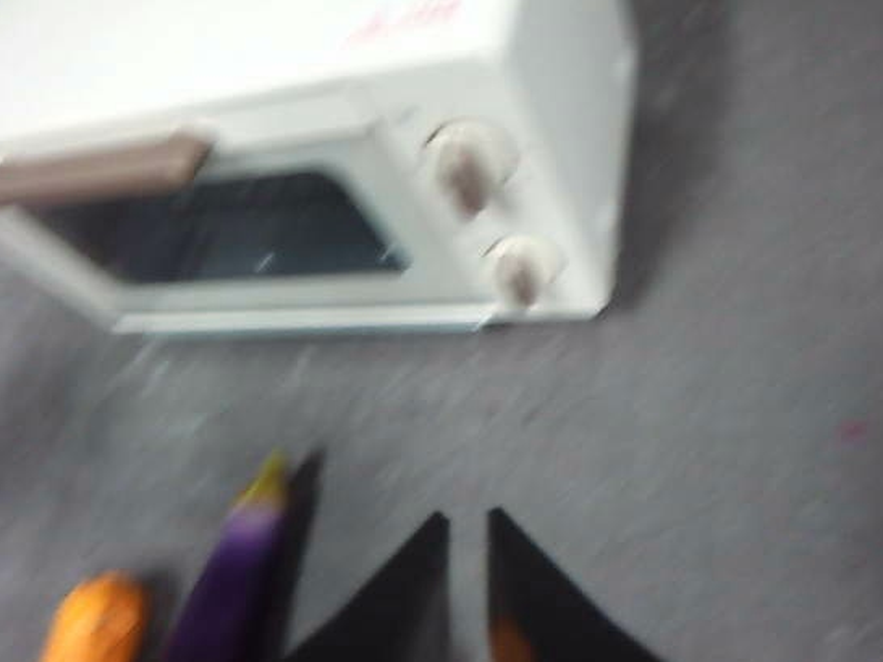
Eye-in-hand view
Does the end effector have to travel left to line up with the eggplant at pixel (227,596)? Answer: yep
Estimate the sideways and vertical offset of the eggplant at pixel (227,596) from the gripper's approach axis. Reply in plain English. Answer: In the gripper's own frame, pointing the fingers straight at the eggplant at pixel (227,596) calls for a shift of 4.9 in to the left and 7.1 in down.
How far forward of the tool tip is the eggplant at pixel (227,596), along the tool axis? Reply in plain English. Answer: The gripper's remaining advance to be level with the eggplant at pixel (227,596) is 8.1 in.
